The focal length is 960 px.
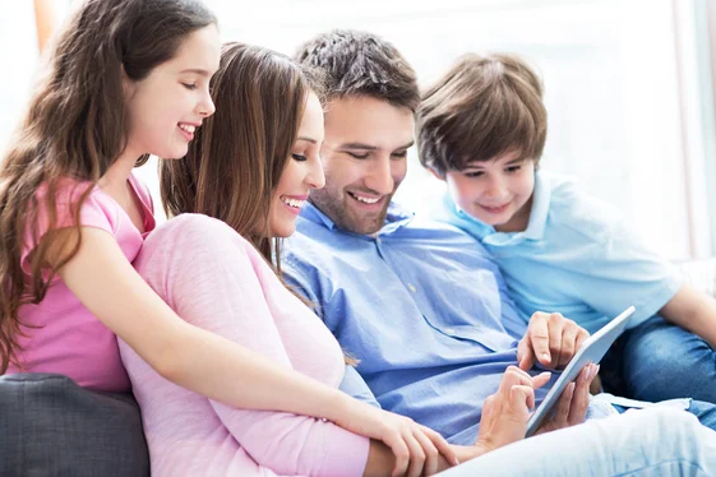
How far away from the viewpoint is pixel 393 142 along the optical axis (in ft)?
5.92

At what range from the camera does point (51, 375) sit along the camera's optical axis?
1121 mm

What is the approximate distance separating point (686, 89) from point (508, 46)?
1.96 feet

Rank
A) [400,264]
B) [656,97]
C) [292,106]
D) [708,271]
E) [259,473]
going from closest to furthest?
[259,473], [292,106], [400,264], [708,271], [656,97]

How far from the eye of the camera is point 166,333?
1.12m

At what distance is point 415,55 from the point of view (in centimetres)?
317

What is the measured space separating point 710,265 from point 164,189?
4.72ft

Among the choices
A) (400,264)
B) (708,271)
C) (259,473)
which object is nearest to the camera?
(259,473)

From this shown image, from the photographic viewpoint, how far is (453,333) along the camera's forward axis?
5.67 feet

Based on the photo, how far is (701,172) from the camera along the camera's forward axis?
2.74m

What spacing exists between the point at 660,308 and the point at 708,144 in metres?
0.94

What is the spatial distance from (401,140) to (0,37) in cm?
140

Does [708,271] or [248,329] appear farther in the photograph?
[708,271]

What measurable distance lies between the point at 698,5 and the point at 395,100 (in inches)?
55.1

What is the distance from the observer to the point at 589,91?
10.1 ft

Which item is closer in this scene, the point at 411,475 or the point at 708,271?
the point at 411,475

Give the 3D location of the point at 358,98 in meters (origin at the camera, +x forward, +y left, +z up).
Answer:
(1.79, 0.00, 0.26)

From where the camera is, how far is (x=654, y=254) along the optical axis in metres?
2.04

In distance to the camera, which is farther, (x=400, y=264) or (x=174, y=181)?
(x=400, y=264)

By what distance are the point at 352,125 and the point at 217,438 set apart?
777 millimetres

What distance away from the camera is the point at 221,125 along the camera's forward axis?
145cm

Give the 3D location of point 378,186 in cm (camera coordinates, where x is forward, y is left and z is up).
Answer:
(177, -4, 10)

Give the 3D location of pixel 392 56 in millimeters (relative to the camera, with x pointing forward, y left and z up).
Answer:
(1855, -66, 351)
